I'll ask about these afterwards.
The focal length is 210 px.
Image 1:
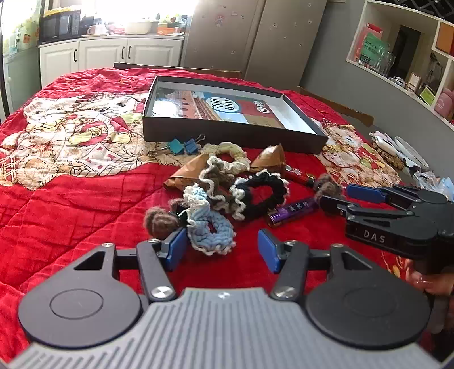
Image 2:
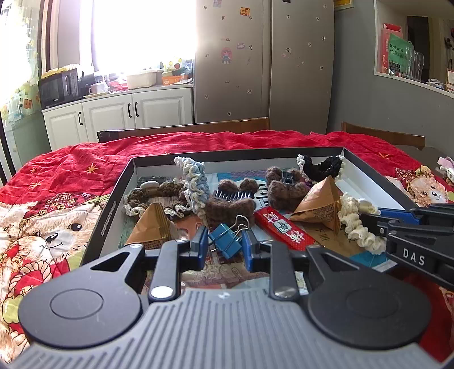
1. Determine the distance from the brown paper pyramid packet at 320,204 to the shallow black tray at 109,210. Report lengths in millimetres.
That's roughly 195 millimeters.
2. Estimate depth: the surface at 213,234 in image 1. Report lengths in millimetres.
Somewhere near 181 millimeters.
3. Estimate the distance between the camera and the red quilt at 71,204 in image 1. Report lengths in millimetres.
The red quilt at 71,204 in image 1 sits about 179 millimeters away.
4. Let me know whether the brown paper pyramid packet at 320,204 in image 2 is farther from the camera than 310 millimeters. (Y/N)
N
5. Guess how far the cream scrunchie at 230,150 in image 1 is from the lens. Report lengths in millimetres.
Roughly 294 millimeters.
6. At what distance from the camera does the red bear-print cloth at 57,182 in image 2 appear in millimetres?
The depth is 265 millimeters.
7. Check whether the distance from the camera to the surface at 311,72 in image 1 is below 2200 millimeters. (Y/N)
Y
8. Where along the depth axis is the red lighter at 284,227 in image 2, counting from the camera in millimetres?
About 181 millimeters from the camera.
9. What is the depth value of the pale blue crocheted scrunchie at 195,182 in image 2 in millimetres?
Its depth is about 182 millimeters.
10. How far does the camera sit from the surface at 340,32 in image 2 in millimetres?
Its depth is about 1020 millimeters.
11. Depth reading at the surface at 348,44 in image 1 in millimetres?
1028 millimeters or so.
